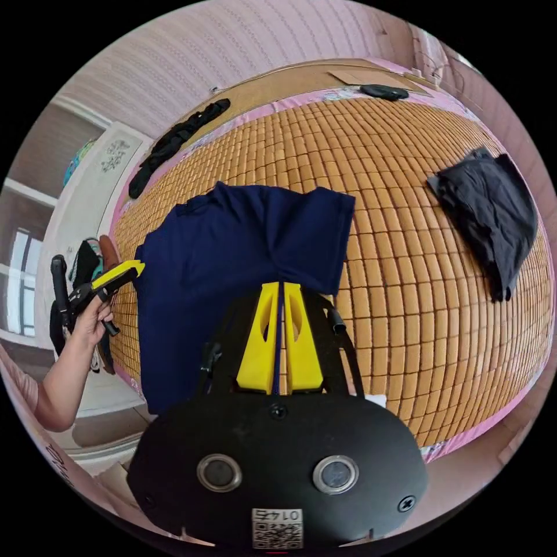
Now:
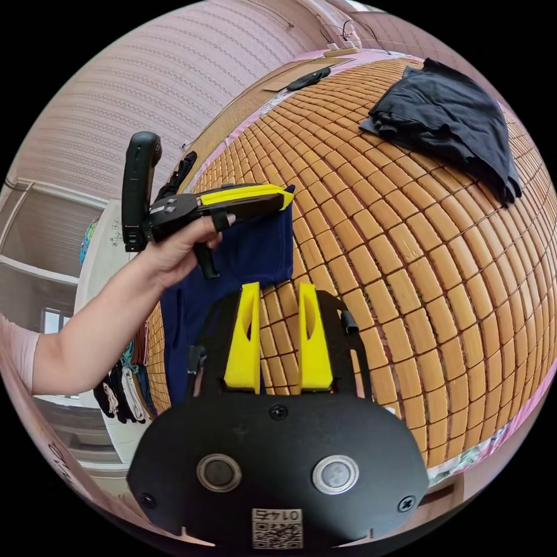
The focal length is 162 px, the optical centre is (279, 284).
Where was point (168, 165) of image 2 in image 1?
[189, 101]
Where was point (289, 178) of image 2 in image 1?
[351, 189]
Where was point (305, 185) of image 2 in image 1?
[366, 206]
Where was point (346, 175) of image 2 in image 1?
[403, 219]
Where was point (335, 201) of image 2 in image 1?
[387, 237]
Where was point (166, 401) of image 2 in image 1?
[130, 356]
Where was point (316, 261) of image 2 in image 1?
[358, 283]
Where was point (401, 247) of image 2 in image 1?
[421, 299]
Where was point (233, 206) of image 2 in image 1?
moved
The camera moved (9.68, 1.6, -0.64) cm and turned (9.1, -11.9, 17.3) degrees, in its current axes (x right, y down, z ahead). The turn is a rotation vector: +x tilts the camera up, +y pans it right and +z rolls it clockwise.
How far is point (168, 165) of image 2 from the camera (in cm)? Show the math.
In image 1: (189, 101)
Lens distortion: too large to triangulate
Depth by eye ≈ 103.9 cm
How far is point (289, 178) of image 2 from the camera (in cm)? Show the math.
In image 1: (351, 189)
Lens distortion: too large to triangulate
Depth by eye ≈ 22.1 cm
